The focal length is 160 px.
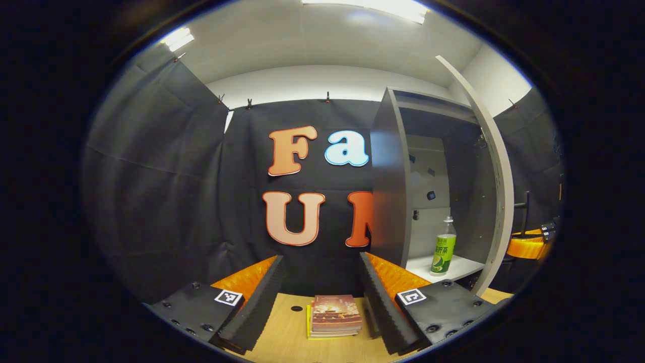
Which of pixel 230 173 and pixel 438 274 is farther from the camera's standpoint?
pixel 230 173

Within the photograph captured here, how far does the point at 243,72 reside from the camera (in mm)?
1767

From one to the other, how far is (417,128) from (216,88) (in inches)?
109.10

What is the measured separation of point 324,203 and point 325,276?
0.454 m

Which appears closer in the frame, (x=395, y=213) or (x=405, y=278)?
(x=405, y=278)

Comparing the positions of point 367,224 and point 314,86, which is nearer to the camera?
point 367,224

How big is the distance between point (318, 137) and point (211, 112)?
68.9cm

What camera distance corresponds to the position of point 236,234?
2.466 feet

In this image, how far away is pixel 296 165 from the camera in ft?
2.643

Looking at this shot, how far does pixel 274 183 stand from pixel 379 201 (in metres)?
0.515

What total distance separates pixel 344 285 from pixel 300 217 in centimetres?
49.9

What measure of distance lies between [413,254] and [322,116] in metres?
0.939

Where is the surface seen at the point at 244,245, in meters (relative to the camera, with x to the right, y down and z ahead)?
(-0.431, 0.396, 0.765)

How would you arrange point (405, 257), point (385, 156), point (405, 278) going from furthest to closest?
point (385, 156) → point (405, 257) → point (405, 278)

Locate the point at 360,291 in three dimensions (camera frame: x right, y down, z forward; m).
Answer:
(0.217, 0.682, 0.685)

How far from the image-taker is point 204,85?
59.2cm

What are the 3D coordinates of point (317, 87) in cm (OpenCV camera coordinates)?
(-5.3, -139.5, 173.6)

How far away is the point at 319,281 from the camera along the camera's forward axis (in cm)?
72.5

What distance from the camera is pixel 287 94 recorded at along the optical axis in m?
1.717

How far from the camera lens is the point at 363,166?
768 mm

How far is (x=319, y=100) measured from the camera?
917 mm

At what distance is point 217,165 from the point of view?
0.780 m

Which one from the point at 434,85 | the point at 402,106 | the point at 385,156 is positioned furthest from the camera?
the point at 434,85
